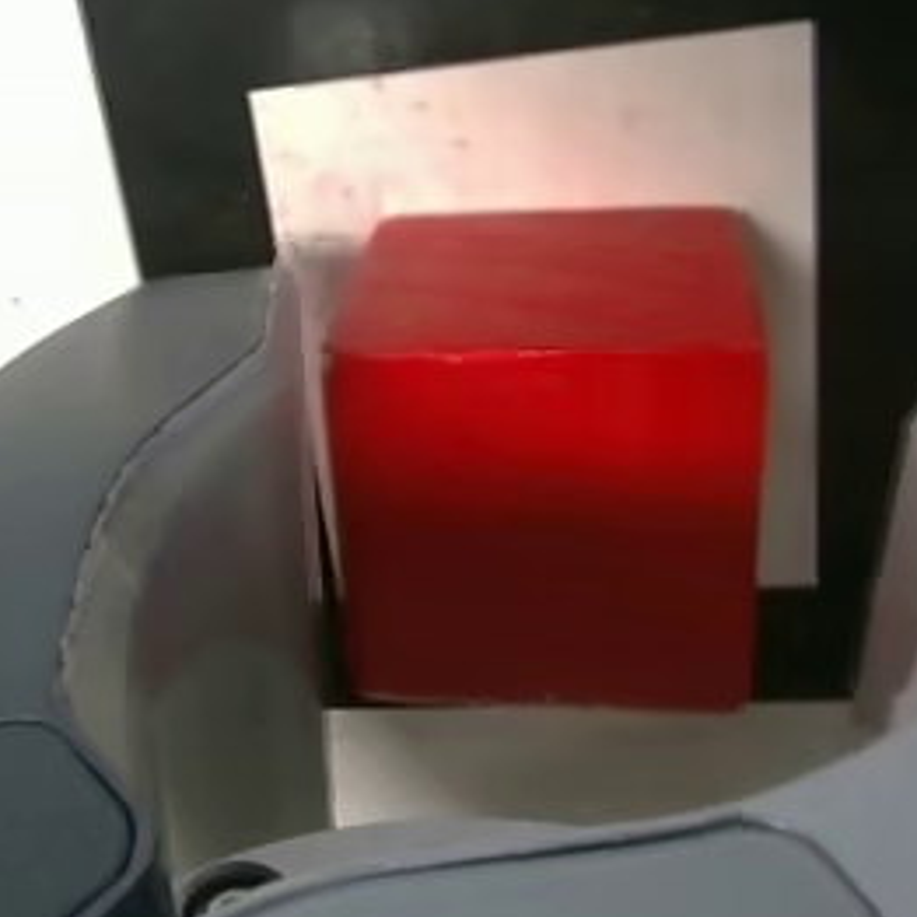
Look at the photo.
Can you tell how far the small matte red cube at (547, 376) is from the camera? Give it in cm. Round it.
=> 12 cm
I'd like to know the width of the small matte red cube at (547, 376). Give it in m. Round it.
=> 0.04 m
